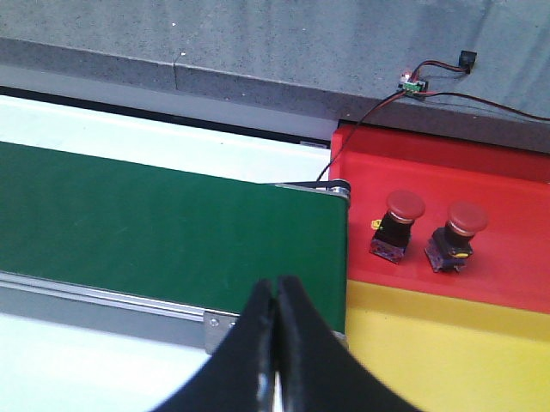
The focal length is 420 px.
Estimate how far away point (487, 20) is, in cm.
73.3
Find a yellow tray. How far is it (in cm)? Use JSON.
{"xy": [451, 354], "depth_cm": 39.1}
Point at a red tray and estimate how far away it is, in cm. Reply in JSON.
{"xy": [382, 160], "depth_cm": 58.3}
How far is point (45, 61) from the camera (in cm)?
56.0
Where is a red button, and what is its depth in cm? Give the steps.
Location: (406, 203)
Edge pixels: (387, 204), (424, 204)
Size in the image = 424 - 387 = 37 px
Real size ~ 3.6 cm
Distance = focal length * real size / size in the image = 420 * 3.6 / 37 = 40.9 cm
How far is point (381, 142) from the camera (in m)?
0.573
